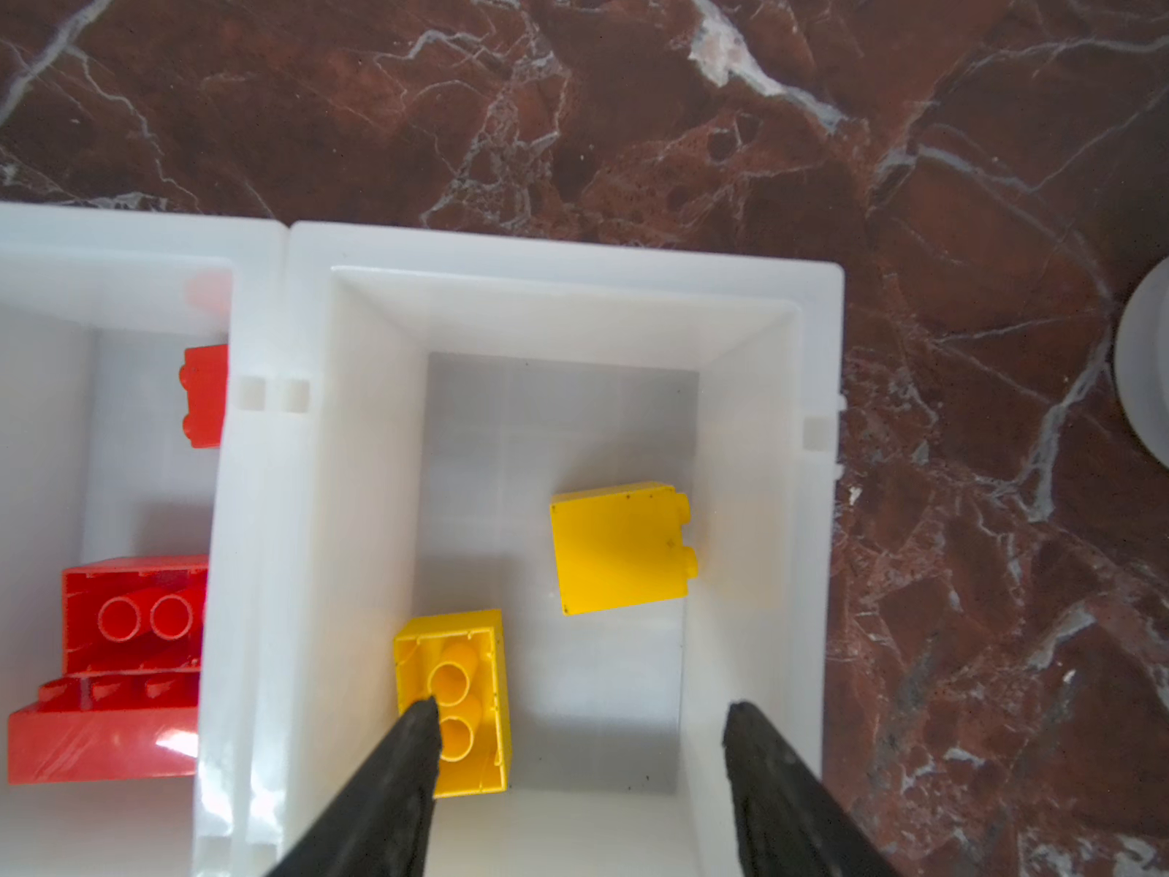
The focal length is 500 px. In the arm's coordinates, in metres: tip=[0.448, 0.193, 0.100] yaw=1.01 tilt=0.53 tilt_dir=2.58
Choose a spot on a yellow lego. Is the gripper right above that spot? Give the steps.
Yellow lego: at (625, 561)
Spot straight below the gripper: (571, 605)
Error right in the picture ≈ 0.016 m
Error up in the picture ≈ 0.020 m
Picture right, in the arm's axes = (cos(yaw), sin(yaw)) = (cos(1.01), sin(1.01)) = (0.532, 0.847)
Picture up, in the arm's axes = (-sin(yaw), cos(yaw)) = (-0.847, 0.532)
Move = error right × picture right + error up × picture up = 0.016 × (0.532, 0.847) + 0.020 × (-0.847, 0.532) = (-0.008, 0.024) m
Goal = tip + move = (0.448, 0.193) + (-0.008, 0.024) = (0.440, 0.217) m
Distance to move = √((-0.008)² + 0.024²) = 0.025 m
Lined up (within 0.02 m)? 0.025 ≥ 0.02, so no
